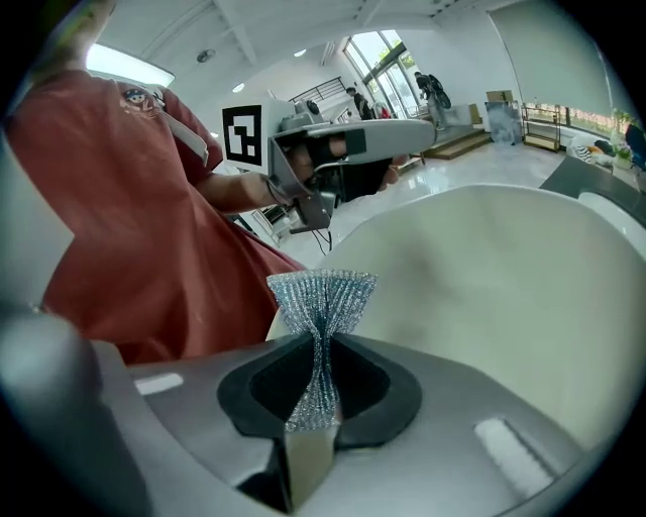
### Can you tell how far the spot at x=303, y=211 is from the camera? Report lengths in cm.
18.4cm

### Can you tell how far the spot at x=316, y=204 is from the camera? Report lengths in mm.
175mm

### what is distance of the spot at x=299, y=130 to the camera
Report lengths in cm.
11.1cm

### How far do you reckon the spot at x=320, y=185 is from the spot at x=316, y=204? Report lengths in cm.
2.3cm

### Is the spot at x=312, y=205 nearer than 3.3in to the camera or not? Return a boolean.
False

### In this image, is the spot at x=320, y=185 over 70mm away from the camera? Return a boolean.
True

